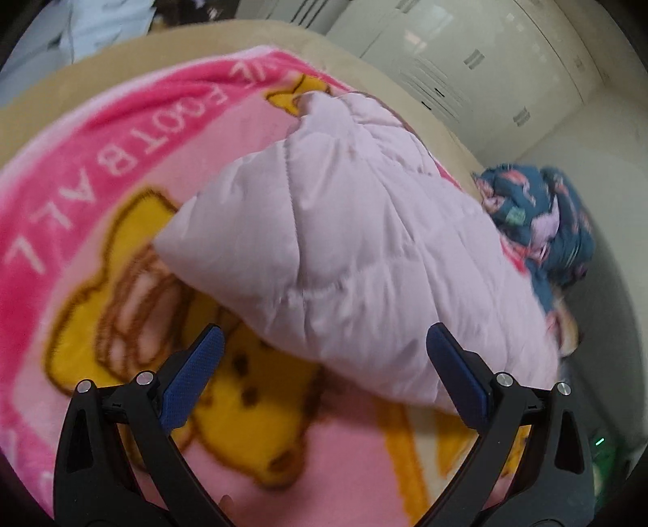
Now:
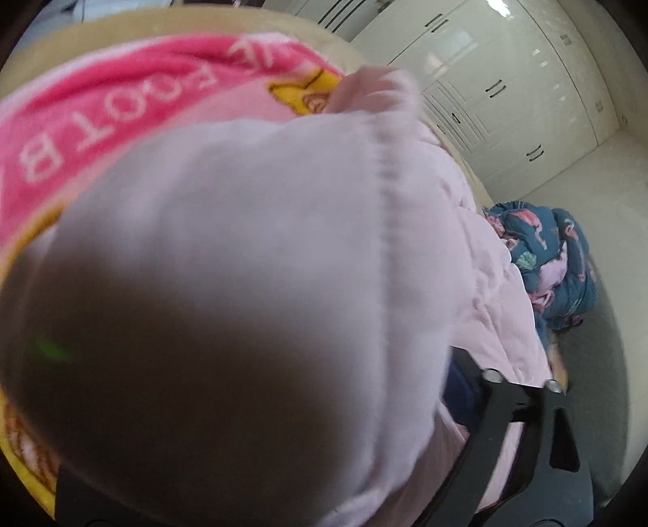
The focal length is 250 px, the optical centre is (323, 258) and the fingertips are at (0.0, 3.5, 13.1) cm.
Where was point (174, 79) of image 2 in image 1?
[197, 100]
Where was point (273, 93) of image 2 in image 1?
[270, 100]
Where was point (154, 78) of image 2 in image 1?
[183, 100]
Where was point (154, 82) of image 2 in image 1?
[184, 103]
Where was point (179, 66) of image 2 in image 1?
[198, 89]
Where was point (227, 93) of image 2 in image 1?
[239, 106]
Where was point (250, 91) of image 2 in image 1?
[253, 101]
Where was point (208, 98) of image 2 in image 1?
[226, 111]
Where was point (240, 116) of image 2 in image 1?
[252, 122]
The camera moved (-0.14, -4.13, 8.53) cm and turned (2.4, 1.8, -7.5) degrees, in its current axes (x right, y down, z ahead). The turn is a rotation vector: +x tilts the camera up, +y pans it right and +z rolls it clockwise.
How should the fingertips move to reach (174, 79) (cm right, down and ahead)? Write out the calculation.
Same point in image 1: (197, 100)
Lens distortion: too large to triangulate
Depth by eye ~ 15.4 cm
Right of the camera ~ -13.7 cm
Down from the camera ~ -16.4 cm
From the fingertips = (right, down, depth) - fingertips = (-13.7, -16.4, 15.4) - (0.0, 3.5, 13.1) = (-13.7, -19.9, 2.3) cm
Between the fingers? no
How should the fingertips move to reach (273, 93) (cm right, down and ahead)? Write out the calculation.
Same point in image 1: (270, 100)
Lens distortion: too large to triangulate
Depth by eye ~ 24.2 cm
Right of the camera ~ -5.9 cm
Down from the camera ~ -19.2 cm
From the fingertips = (right, down, depth) - fingertips = (-5.9, -19.2, 24.2) - (0.0, 3.5, 13.1) = (-5.9, -22.7, 11.1) cm
Between the fingers? no
